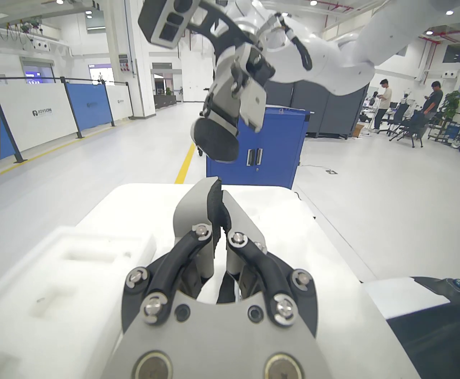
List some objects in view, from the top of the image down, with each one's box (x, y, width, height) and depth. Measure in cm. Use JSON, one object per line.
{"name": "dark gray cabinet", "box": [265, 81, 103, 56], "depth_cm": 372.7}
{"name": "blue partition panel", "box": [67, 84, 45, 46], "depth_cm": 369.2}
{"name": "white partition panel", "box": [106, 85, 27, 36], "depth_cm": 470.5}
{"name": "dark gray cabinet", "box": [154, 95, 22, 14], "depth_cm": 633.1}
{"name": "black office chair", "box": [377, 104, 32, 32], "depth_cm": 427.4}
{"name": "blue metal cabinet", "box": [207, 107, 102, 81], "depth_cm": 112.2}
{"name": "cardboard box", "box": [353, 123, 11, 14], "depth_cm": 428.5}
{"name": "white foam tray", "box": [0, 227, 156, 152], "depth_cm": 21.6}

